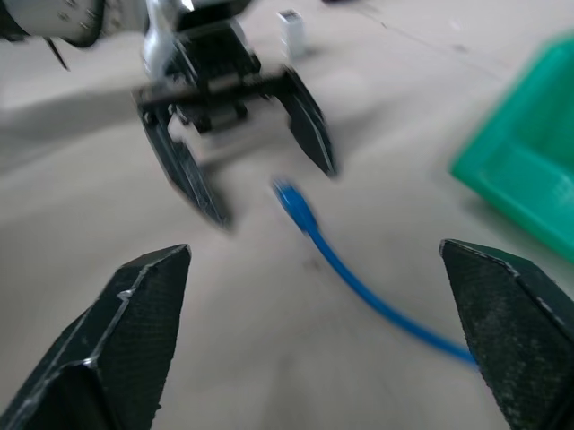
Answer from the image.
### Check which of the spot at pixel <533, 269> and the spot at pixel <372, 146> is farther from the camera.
The spot at pixel <372, 146>

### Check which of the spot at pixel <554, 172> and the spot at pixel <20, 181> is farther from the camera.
The spot at pixel <20, 181>

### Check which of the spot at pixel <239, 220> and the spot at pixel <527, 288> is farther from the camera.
The spot at pixel <239, 220>

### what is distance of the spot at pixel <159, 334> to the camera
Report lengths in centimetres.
7.7 centimetres

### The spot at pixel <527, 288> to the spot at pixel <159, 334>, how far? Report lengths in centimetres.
7.6 centimetres

